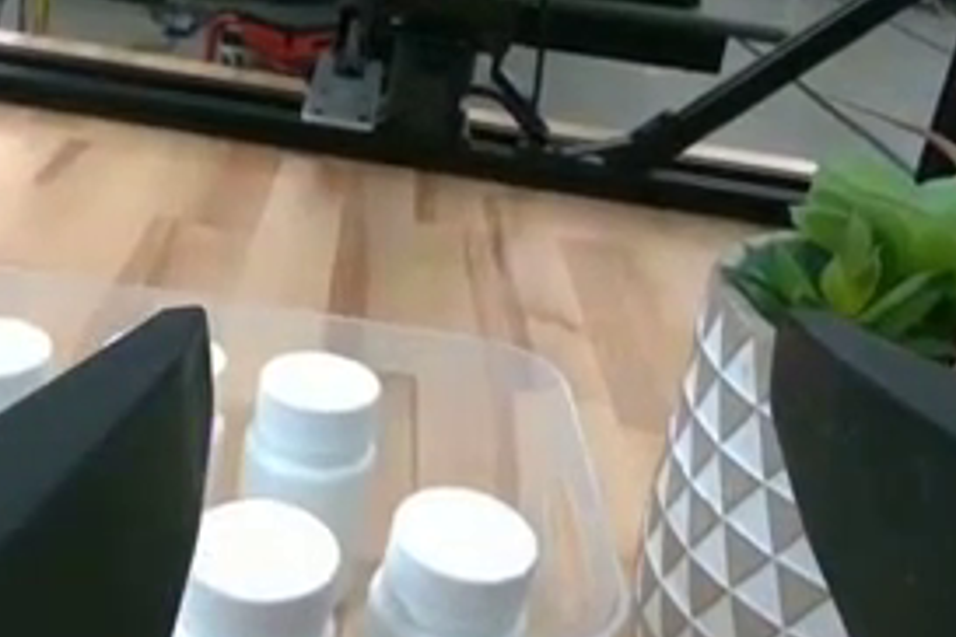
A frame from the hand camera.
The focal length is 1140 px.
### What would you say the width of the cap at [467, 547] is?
About 3.5 centimetres

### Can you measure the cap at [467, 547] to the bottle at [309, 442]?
About 7.0 centimetres

